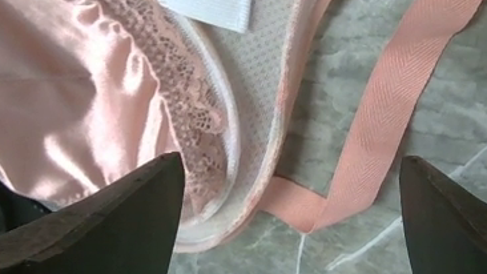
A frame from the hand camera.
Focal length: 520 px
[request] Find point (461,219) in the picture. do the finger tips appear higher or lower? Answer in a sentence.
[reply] The finger tips are higher in the picture.
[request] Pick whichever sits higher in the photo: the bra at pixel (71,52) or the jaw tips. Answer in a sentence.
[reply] The bra at pixel (71,52) is higher in the photo.
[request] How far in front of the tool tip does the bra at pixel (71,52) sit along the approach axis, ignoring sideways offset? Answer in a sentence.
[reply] Only counting the approach direction, the bra at pixel (71,52) is forward of the fingertip plane by 9.7 centimeters.
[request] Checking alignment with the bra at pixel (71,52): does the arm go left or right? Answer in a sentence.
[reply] Relative to my fingers, the bra at pixel (71,52) is on my left.
